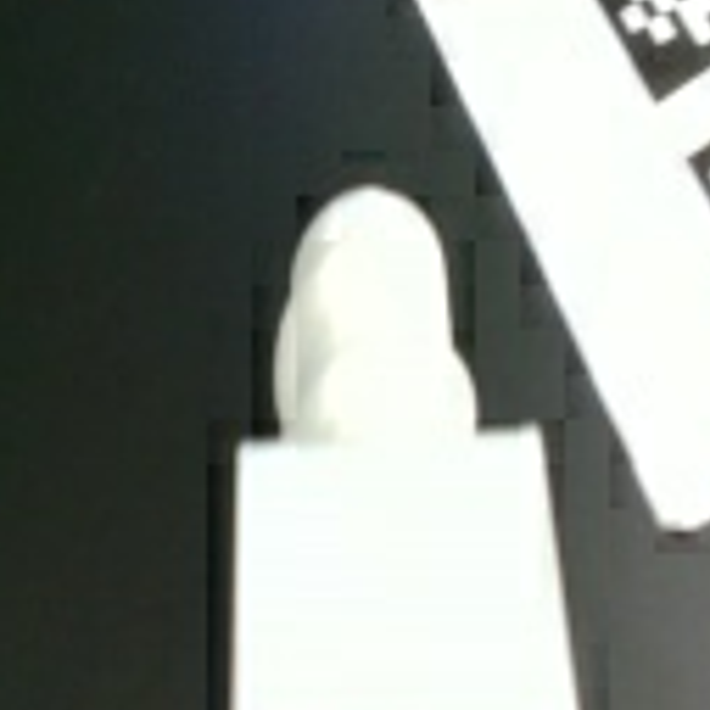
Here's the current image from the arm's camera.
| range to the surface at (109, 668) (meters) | 0.20 |
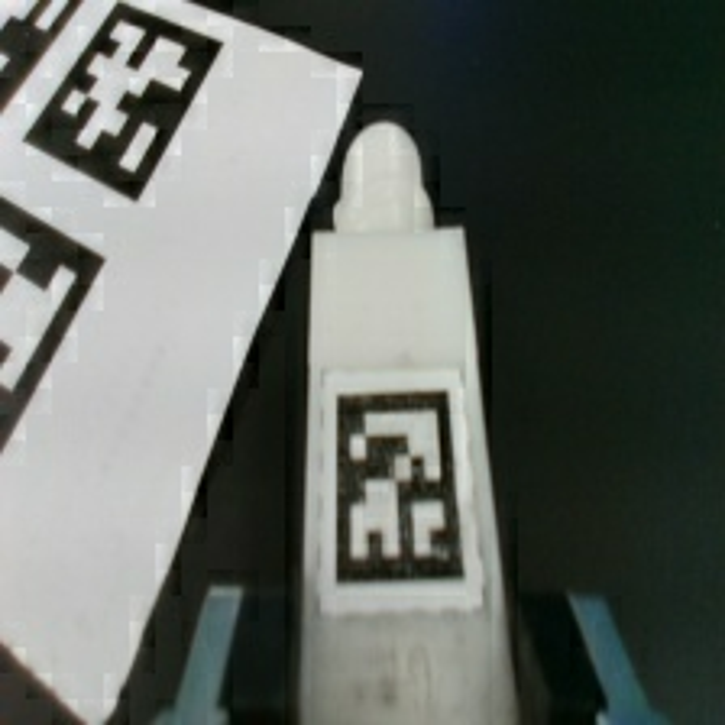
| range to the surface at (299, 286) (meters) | 0.14 |
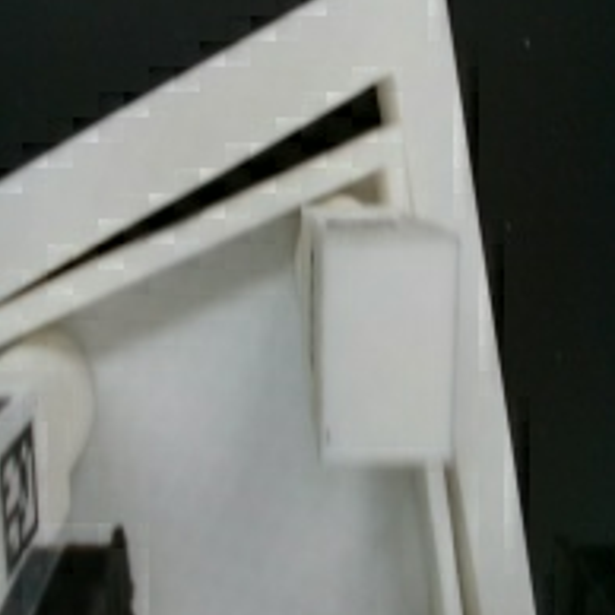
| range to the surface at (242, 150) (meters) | 0.16 |
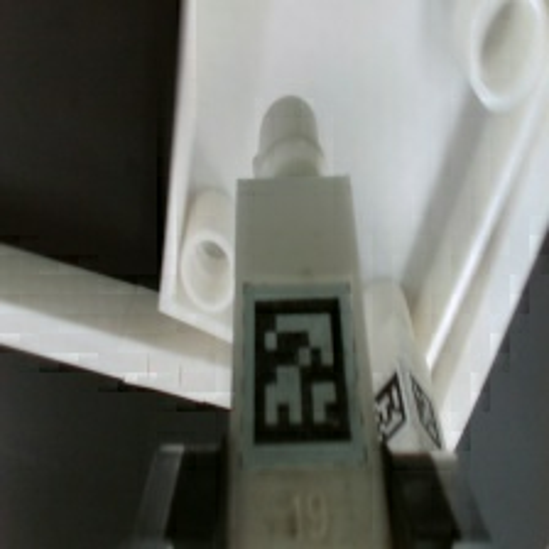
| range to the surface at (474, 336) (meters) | 0.23 |
